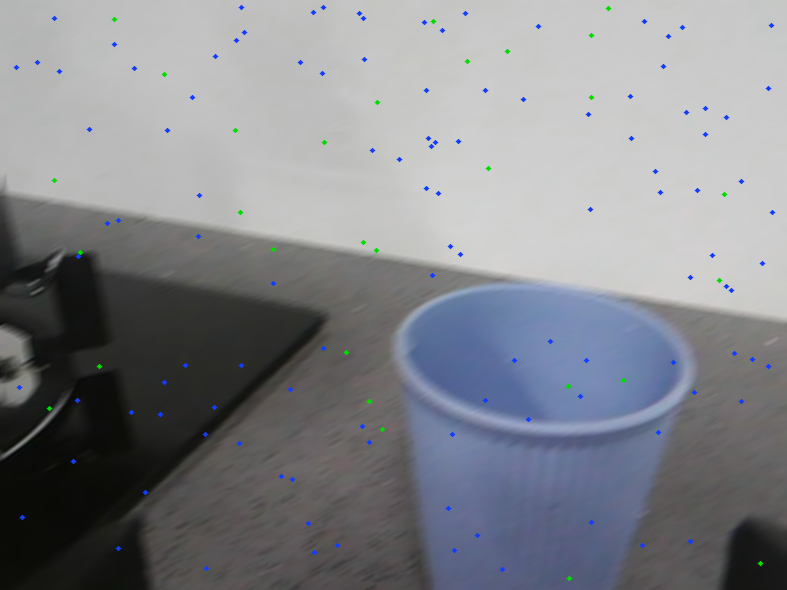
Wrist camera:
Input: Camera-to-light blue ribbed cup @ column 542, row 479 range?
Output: 19 cm
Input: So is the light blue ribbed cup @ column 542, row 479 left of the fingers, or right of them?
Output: Right
